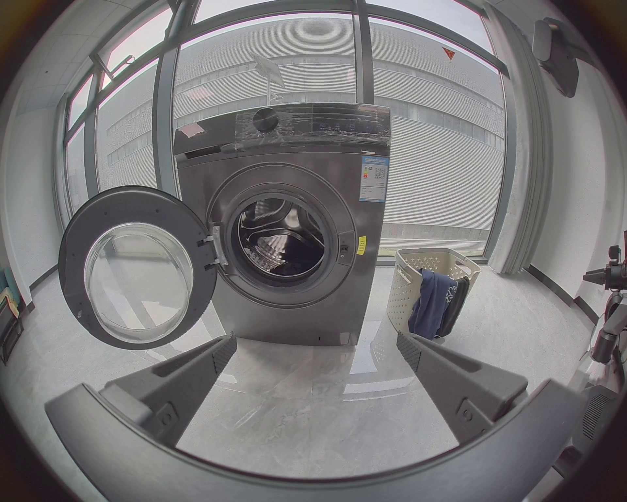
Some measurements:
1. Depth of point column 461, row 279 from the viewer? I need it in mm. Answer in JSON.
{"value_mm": 542}
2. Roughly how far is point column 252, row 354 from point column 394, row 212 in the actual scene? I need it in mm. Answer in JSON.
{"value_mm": 1270}
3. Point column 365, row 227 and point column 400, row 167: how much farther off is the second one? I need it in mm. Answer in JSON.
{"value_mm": 619}
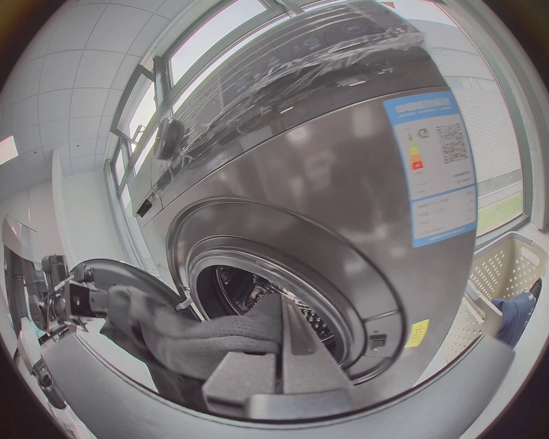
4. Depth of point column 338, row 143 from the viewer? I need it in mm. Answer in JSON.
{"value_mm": 93}
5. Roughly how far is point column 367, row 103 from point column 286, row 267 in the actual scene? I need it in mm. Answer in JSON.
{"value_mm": 162}
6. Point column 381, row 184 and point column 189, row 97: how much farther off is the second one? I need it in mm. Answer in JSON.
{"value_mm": 51}
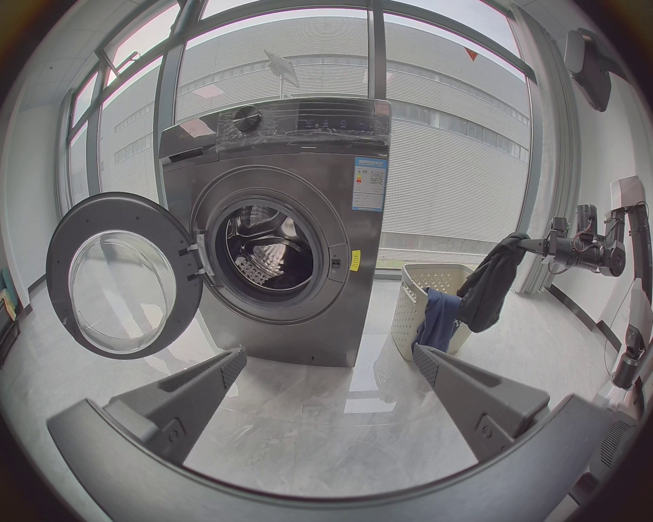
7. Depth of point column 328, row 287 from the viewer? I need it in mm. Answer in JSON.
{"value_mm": 468}
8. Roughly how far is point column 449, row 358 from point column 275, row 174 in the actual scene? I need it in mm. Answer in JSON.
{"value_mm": 403}
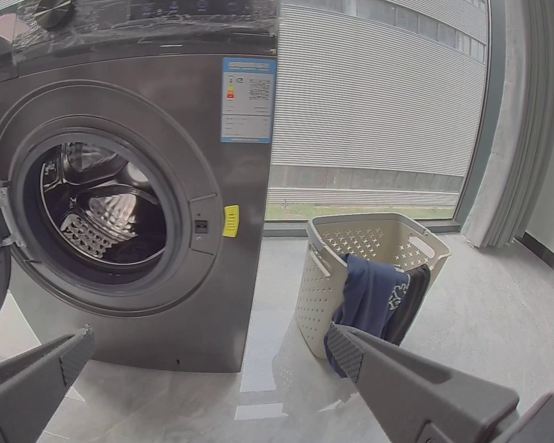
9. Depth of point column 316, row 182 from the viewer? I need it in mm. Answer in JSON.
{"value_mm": 1282}
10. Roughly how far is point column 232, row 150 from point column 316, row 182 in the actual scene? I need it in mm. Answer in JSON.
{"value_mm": 999}
